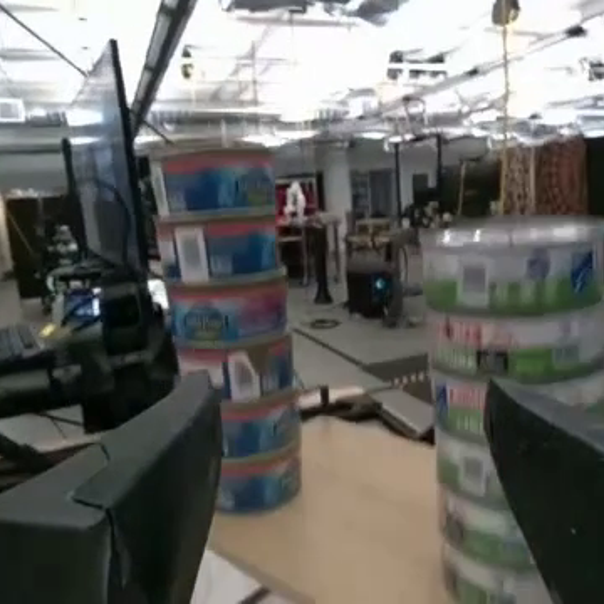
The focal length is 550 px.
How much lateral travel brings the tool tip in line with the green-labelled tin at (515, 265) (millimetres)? 79 mm to the right.
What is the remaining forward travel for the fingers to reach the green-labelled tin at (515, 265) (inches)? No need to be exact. Approximately 5 in.
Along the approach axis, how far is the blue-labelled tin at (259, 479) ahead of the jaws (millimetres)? Approximately 216 mm.
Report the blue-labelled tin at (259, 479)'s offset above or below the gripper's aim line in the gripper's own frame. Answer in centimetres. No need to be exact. 19 cm down.
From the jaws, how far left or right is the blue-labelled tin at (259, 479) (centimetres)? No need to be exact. 4 cm to the left.
